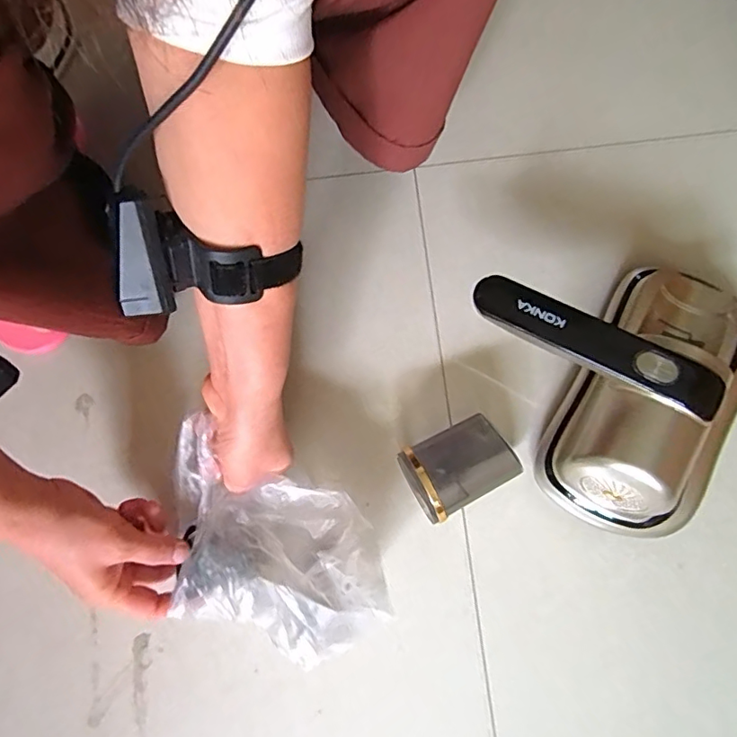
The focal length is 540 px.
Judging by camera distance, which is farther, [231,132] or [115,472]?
[115,472]

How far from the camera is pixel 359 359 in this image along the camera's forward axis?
1.645ft

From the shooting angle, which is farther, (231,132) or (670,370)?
(670,370)

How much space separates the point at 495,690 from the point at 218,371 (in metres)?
0.344

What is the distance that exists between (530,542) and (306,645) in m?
0.209

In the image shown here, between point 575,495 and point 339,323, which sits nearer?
point 575,495

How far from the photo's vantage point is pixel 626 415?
0.389 meters

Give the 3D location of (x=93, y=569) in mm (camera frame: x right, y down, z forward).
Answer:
(-190, 139, 373)

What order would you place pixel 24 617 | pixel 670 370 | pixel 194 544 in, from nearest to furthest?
1. pixel 670 370
2. pixel 194 544
3. pixel 24 617

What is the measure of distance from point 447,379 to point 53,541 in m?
0.331

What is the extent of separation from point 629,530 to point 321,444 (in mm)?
268

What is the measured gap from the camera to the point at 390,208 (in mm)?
518

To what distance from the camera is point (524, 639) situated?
456 mm

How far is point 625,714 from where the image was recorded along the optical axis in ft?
1.465

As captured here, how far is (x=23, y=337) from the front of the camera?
1.577 feet

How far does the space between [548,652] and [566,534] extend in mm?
98

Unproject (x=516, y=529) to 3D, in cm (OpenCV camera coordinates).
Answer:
(13.0, 14.1, 47.2)

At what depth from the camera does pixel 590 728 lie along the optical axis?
44.4cm

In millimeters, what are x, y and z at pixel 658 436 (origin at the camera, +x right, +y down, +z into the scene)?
(203, 48, 378)

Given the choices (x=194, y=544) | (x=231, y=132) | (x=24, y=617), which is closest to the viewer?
(x=231, y=132)

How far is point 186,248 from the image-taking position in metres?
0.305

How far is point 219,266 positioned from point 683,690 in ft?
1.628

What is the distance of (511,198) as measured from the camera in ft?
1.725
